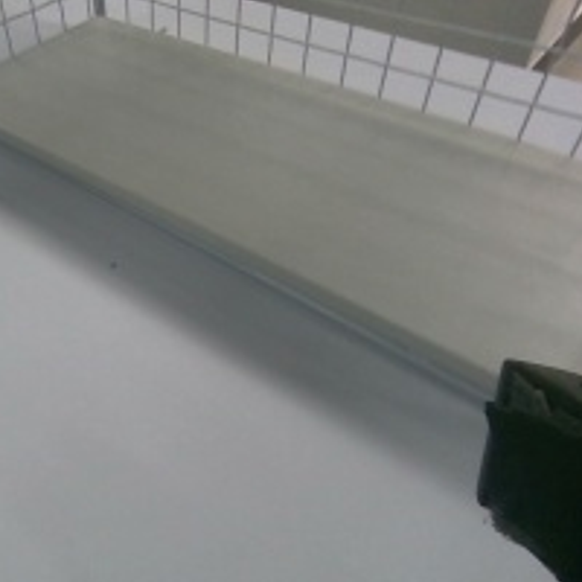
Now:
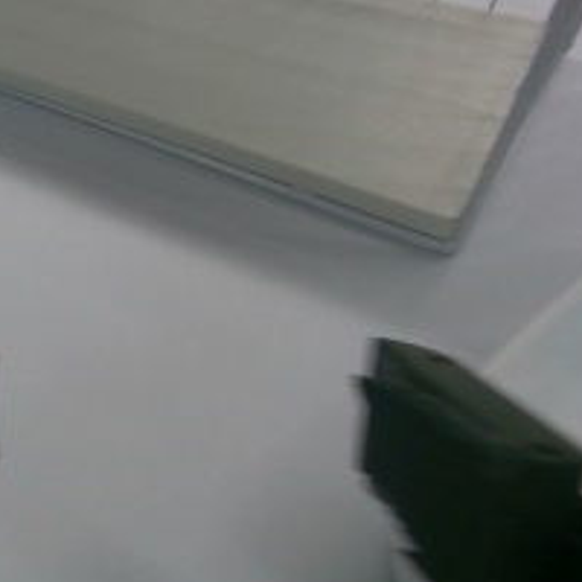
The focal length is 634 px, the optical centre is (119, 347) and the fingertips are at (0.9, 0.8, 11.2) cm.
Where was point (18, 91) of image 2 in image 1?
[144, 213]
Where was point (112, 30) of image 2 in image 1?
[238, 160]
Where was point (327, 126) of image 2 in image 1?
[449, 290]
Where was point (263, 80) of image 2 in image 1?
[386, 231]
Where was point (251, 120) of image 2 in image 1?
[372, 276]
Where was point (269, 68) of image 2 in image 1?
[392, 218]
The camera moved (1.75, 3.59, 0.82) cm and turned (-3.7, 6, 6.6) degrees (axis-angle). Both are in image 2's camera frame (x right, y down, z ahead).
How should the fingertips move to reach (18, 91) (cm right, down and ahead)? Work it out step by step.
In image 1: (144, 213)
Lens distortion: small
Without the rotation = (144, 213) rotated by (3.7, -6, -6.6) degrees = (59, 171)
Disparity in y = 171 - 91 = 80 px
Pixels from centre = 171 - 347 = -176 px
Depth = (focal length * move down - pixels from centre * move ahead) / disparity = (634 * 3.59 - (-176) * 0.82) / 80 = (2276.06 - (-144.32)) / 80 = 2420.38 / 80 = 30.3 cm
Right of the camera = (x - centre x) * depth / focal length = (18 - 119) * 30.3 / 634 = -4.8 cm
Down from the camera = (y - centre y) * depth / focal length = (91 - 347) * 30.3 / 634 = -12.2 cm
Offset = (right, down, depth) - fingertips = (-4.8, -12.2, 30.3) - (0.9, 0.8, 11.2) = (-5.7, -13.0, 19.1) cm
Between the fingers? no
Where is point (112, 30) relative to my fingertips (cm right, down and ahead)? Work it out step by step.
In image 1: (238, 160)
Lens distortion: small
Without the rotation = (238, 160) rotated by (3.7, -6, -6.6) degrees = (148, 108)
Disparity in y = 108 - 30 = 78 px
Pixels from centre = 108 - 347 = -239 px
Depth = (focal length * move down - pixels from centre * move ahead) / disparity = (634 * 3.59 - (-239) * 0.82) / 78 = (2276.06 - (-195.98)) / 78 = 2472.04 / 78 = 31.7 cm
Right of the camera = (x - centre x) * depth / focal length = (112 - 119) * 31.7 / 634 = -0.4 cm
Down from the camera = (y - centre y) * depth / focal length = (30 - 347) * 31.7 / 634 = -15.8 cm
Offset = (right, down, depth) - fingertips = (-0.4, -15.8, 31.7) - (0.9, 0.8, 11.2) = (-1.3, -16.6, 20.5) cm
Between the fingers? no
